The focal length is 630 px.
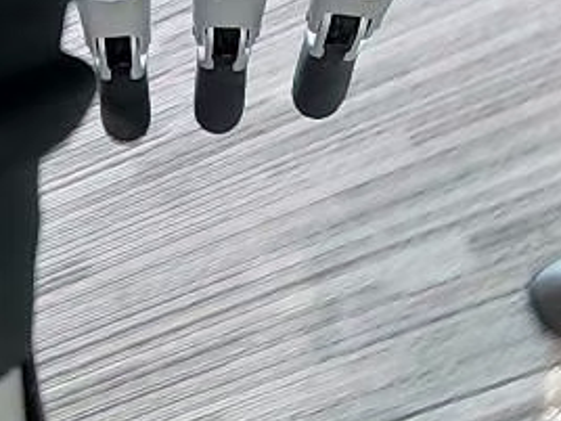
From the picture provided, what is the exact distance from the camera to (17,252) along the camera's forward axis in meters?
0.059

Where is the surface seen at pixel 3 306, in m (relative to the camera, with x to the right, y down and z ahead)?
(-0.027, 0.009, 0.058)

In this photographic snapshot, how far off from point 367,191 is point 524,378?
182 mm

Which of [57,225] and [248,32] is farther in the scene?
[57,225]

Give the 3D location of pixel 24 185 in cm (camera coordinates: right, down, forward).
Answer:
(-2.5, -0.2, 5.8)

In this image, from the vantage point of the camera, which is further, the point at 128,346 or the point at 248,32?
the point at 128,346

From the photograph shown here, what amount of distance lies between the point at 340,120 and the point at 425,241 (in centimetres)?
12.6

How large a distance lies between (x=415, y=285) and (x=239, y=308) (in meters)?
0.146

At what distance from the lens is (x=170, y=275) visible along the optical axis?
1.840ft

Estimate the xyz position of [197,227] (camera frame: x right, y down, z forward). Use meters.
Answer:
(-0.075, 0.015, 0.567)

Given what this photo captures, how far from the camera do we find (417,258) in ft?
1.795

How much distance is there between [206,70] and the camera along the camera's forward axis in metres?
0.170

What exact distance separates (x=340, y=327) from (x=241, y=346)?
0.274 feet

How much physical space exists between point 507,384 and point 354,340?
0.115 meters

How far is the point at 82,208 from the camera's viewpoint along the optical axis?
22.85 inches

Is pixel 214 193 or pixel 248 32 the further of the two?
pixel 214 193

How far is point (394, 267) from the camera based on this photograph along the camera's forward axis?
0.547 meters

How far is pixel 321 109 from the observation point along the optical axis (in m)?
0.182

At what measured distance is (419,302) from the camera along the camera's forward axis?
1.775 ft

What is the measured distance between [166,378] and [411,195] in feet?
0.854

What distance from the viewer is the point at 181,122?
587 millimetres
